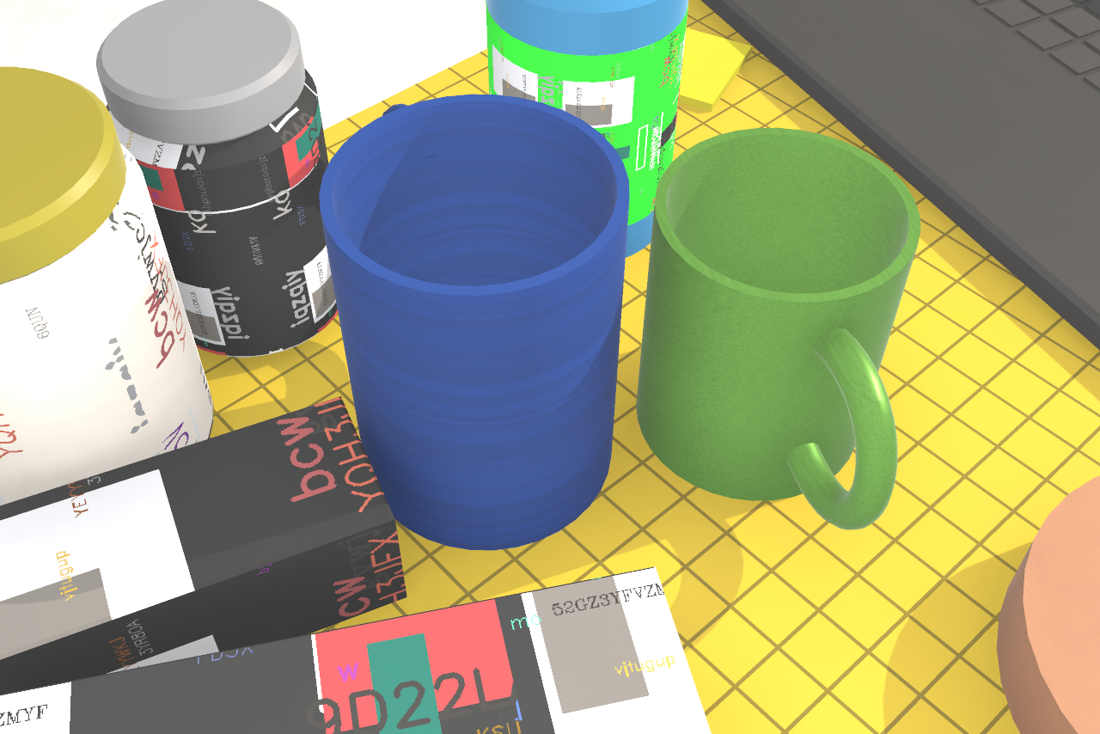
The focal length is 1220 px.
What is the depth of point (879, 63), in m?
0.488
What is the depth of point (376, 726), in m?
0.265
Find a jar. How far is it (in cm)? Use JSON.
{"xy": [228, 165], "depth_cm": 33.3}
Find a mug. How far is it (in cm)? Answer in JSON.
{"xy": [485, 363], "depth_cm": 28.8}
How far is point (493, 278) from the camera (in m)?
0.367
